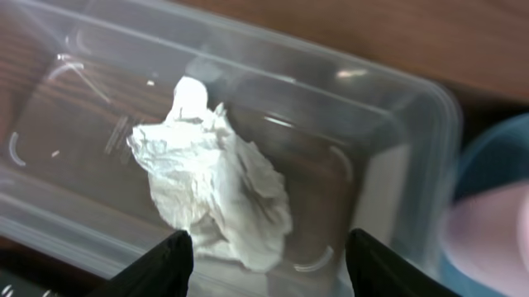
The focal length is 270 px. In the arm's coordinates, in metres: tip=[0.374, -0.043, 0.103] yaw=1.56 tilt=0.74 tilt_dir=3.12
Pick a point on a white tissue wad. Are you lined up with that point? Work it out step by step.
White tissue wad: pixel (219, 195)
Going straight down, the gripper lands at: (262, 236)
Offset right in the picture ≈ -0.029 m
Offset up in the picture ≈ 0.027 m
Picture right, in the arm's axes = (cos(yaw), sin(yaw)) = (cos(1.56), sin(1.56)) = (0.011, 1.000)
Picture up, in the arm's axes = (-sin(yaw), cos(yaw)) = (-1.000, 0.011)
Move = offset right · picture right + offset up · picture up = -0.029 · (0.011, 1.000) + 0.027 · (-1.000, 0.011) = (-0.027, -0.029) m
Goal = tip + move = (0.374, -0.043) + (-0.027, -0.029) = (0.347, -0.072) m
Distance to move = √((-0.027)² + (-0.029)²) = 0.040 m
Lined up (within 0.02 m)? 0.040 ≥ 0.02, so no
